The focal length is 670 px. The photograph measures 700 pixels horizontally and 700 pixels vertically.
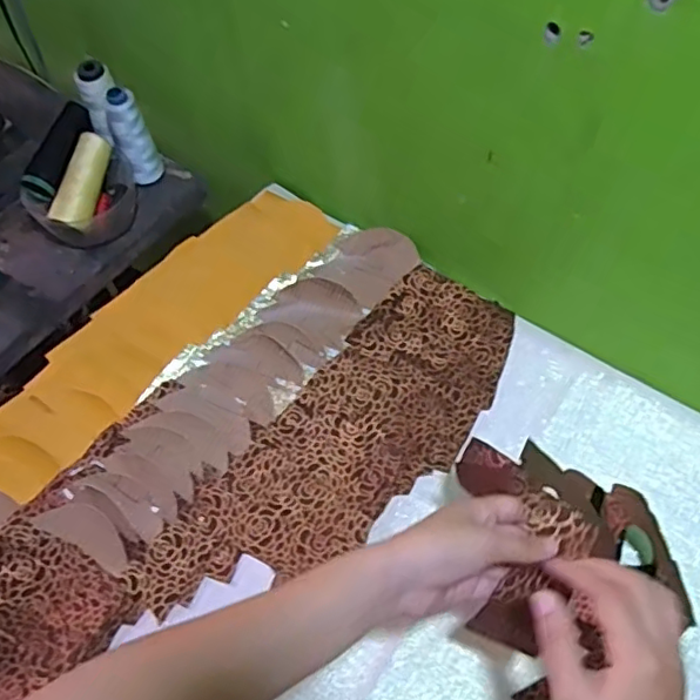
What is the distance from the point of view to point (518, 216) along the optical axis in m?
0.625

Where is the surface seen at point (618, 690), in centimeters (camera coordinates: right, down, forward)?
(13.6, 17.2, 32.6)

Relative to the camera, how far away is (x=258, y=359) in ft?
2.220

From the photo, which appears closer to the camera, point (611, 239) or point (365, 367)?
point (611, 239)

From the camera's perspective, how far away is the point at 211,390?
659mm

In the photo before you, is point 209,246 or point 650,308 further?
point 209,246

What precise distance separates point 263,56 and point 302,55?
0.205ft

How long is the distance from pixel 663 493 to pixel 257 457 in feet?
1.216

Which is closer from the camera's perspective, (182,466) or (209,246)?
(182,466)

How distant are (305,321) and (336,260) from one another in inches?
3.45

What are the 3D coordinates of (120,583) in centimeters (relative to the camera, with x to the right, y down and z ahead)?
(-19.8, 20.1, 55.9)

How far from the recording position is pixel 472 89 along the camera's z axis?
55.8 centimetres

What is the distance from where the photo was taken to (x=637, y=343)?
627mm

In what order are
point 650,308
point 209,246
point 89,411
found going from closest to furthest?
1. point 650,308
2. point 89,411
3. point 209,246

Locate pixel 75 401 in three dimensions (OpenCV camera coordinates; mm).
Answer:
(-273, 52, 661)

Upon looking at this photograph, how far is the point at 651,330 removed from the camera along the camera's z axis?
0.608 metres

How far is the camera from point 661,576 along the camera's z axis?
0.525m

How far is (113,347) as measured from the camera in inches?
27.35

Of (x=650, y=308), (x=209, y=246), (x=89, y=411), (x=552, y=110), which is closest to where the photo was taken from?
(x=552, y=110)

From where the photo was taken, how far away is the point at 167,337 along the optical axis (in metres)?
0.722

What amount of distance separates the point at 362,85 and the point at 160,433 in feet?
1.236

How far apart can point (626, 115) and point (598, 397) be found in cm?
27.1

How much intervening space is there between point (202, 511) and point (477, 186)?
39.3 centimetres
